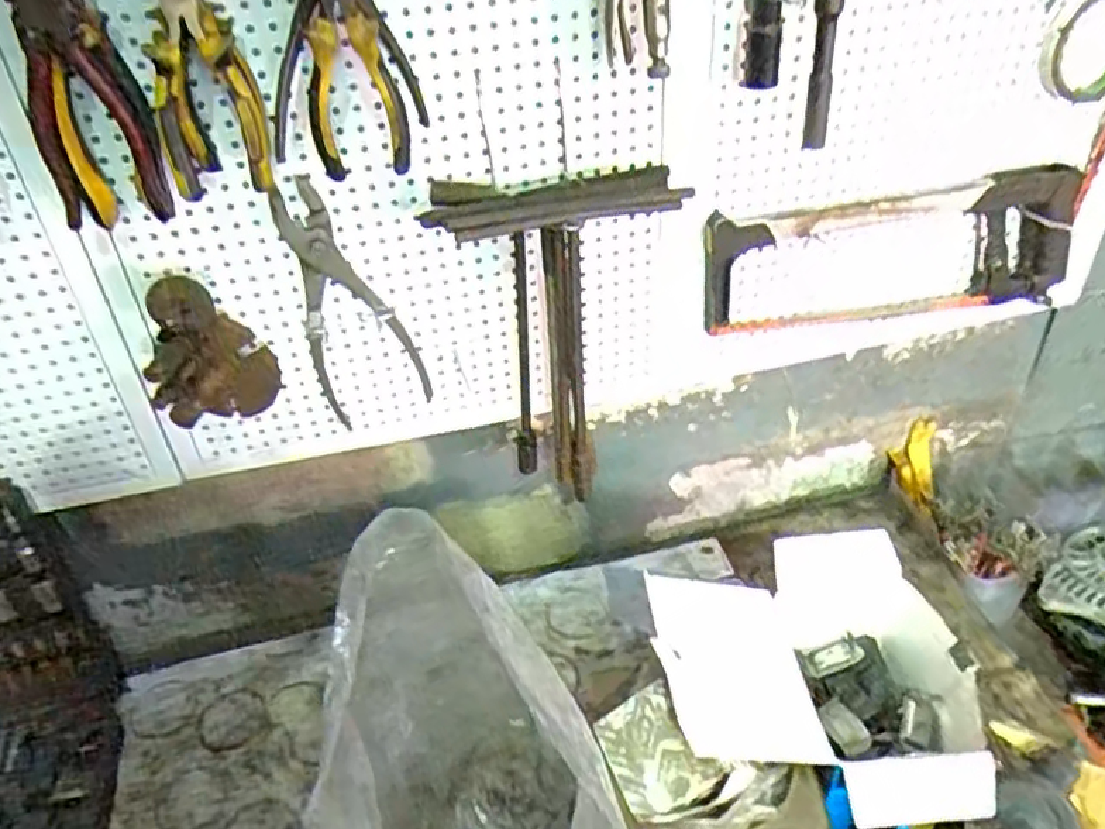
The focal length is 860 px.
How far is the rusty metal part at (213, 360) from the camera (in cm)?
72.8
